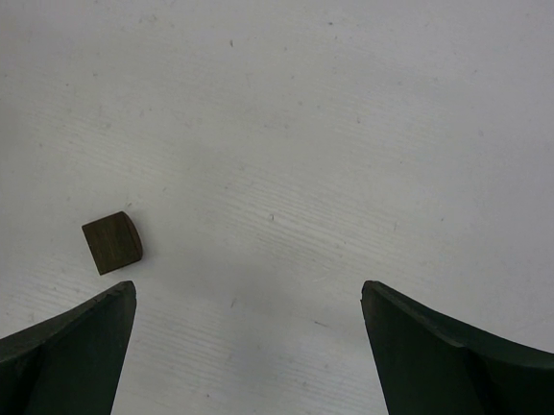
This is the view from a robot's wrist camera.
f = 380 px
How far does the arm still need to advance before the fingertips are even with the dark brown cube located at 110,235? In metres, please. 0.077 m.
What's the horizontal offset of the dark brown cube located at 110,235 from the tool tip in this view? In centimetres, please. About 9.3 cm left.
